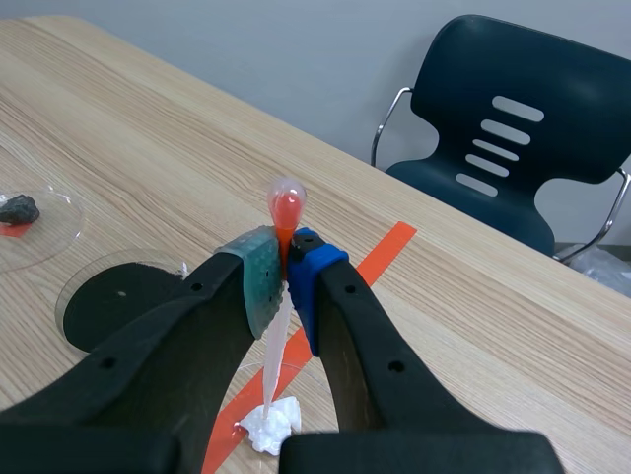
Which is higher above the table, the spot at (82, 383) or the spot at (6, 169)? the spot at (82, 383)
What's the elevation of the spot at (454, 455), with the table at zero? ~189 millimeters
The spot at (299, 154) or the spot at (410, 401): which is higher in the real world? the spot at (410, 401)
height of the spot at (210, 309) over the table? ~162 millimeters
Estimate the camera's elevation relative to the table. ~233 millimeters
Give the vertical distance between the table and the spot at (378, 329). ~172 millimeters
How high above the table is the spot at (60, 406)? ~174 millimeters
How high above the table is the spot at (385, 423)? ~178 millimeters
